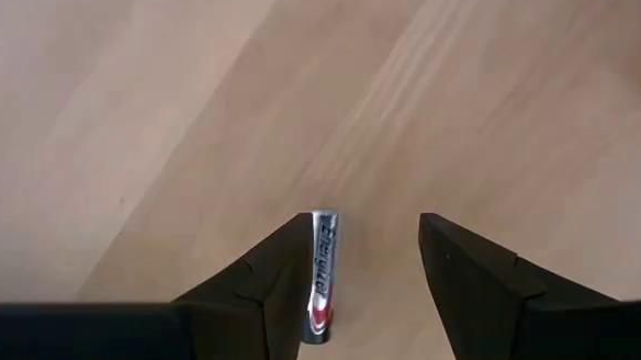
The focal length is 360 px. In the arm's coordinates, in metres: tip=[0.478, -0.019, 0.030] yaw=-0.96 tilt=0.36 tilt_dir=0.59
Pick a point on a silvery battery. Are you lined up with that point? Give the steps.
Silvery battery: at (326, 218)
Where the gripper would land: (365, 218)
Offset right in the image ≈ -0.014 m
Offset up in the image ≈ 0.000 m
Image right, in the arm's axes = (cos(yaw), sin(yaw)) = (cos(-0.96), sin(-0.96)) = (0.574, -0.819)
Image up, in the arm's axes = (-sin(yaw), cos(yaw)) = (0.819, 0.574)
Move = offset right × image right + offset up × image up = -0.014 × (0.574, -0.819) + 0.000 × (0.819, 0.574) = (-0.008, 0.011) m
New position = tip + move = (0.478, -0.019) + (-0.008, 0.011) = (0.470, -0.008) m
Distance to move = √((-0.008)² + 0.011²) = 0.014 m
Lined up (within 0.02 m)? 0.014 < 0.02, so yes
